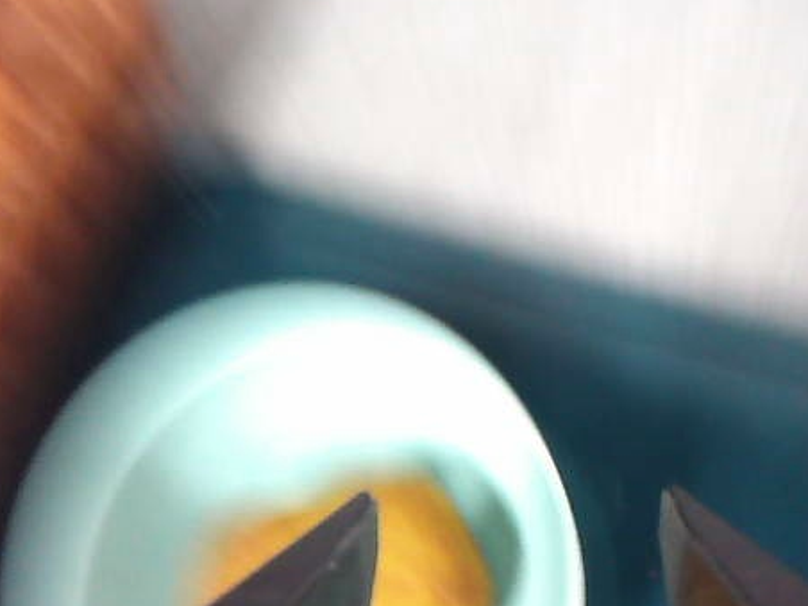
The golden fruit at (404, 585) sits 3.2 inches from the gripper's fingertips.
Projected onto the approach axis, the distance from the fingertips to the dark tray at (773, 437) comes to 4.0 inches.
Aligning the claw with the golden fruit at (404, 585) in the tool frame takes 1.1 inches left and 2.2 inches down.
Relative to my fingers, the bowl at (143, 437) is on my left.
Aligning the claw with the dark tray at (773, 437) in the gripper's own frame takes 2.9 inches right and 1.7 inches down.
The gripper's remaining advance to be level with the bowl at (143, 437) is 3.7 inches.
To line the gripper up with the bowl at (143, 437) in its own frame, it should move 4.1 inches left and 1.5 inches down.
